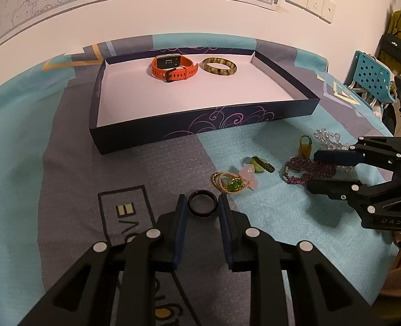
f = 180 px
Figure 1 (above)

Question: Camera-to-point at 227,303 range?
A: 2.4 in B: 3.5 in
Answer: B

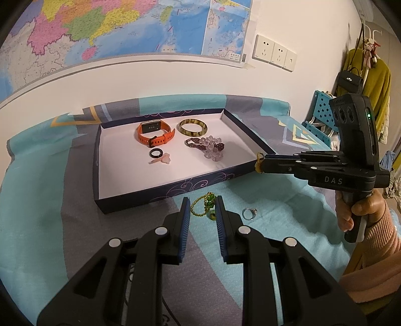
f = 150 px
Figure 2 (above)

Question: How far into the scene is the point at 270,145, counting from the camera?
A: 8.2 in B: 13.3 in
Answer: B

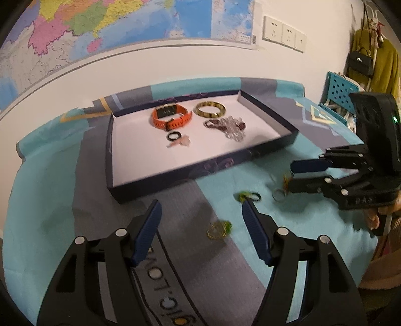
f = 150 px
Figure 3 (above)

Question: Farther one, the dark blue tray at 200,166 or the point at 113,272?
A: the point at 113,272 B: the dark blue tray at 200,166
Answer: B

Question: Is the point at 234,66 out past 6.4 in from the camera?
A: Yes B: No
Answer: A

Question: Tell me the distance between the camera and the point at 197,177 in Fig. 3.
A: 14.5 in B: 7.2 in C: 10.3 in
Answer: B

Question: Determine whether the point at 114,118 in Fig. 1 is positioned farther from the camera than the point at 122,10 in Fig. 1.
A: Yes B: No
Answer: B

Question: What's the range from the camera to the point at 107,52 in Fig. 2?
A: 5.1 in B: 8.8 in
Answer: B

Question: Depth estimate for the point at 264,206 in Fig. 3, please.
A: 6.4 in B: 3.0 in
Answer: A

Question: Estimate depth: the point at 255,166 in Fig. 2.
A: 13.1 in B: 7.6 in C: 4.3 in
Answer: B

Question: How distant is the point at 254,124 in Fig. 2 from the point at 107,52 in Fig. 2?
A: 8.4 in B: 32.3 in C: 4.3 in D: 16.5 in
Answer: D

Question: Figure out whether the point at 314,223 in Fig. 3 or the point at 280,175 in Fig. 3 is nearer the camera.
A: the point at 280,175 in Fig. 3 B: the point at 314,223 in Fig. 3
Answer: B

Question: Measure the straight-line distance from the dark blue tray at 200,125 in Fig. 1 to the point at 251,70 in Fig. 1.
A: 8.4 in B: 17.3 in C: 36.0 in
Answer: A

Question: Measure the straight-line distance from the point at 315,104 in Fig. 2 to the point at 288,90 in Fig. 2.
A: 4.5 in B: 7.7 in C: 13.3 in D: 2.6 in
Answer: C

